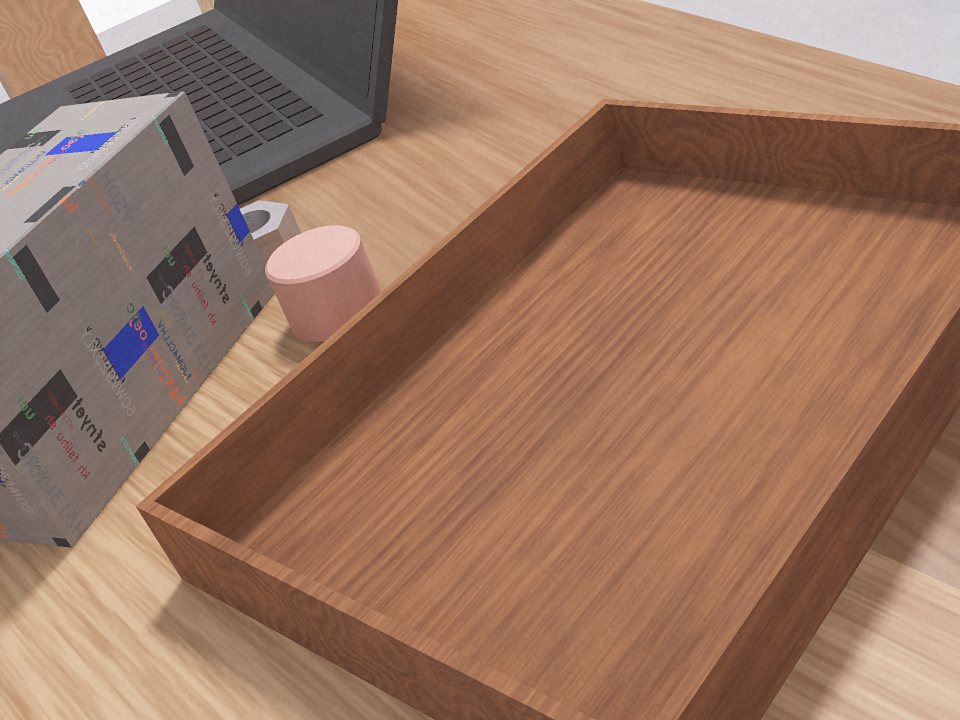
Which of the surface at x=493, y=516 and the cylinder @ x=322, y=280 is at the front, depth-wise?
=> It's the surface at x=493, y=516.
how far between the surface at x=946, y=333 and the cylinder @ x=322, y=280
Round it.
=> Around 24 cm.
Need depth of the surface at x=946, y=333 from the camera. Round it.
=> 33 cm or so.
What is the true 3D distance from the surface at x=493, y=516 to the surface at x=57, y=440? Round it.
=> Roughly 17 cm.
What's the depth of the surface at x=124, y=495 in this frame? Round it.
=> It's about 44 cm away.
Which is nearest the camera out of the surface at x=806, y=342 and the surface at x=719, y=123?
=> Going with the surface at x=806, y=342.
I'm wondering how far the surface at x=806, y=342 is from the surface at x=719, y=123. Round it.
=> Approximately 12 cm.
What's the distance from my viewpoint to the surface at x=646, y=146? Round it.
=> 51 cm or so.
